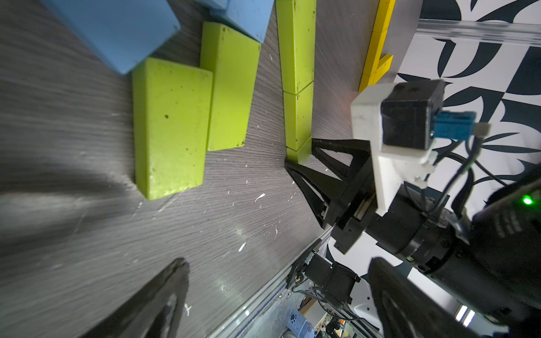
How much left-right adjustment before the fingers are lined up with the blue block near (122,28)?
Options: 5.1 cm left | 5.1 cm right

5.1 cm left

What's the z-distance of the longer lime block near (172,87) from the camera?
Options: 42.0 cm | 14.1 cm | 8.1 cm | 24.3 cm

8.1 cm

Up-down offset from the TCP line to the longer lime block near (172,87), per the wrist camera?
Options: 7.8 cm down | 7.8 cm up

7.8 cm up

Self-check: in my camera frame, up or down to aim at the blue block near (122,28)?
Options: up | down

up

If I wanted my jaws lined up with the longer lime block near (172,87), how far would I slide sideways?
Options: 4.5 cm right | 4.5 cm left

4.5 cm left

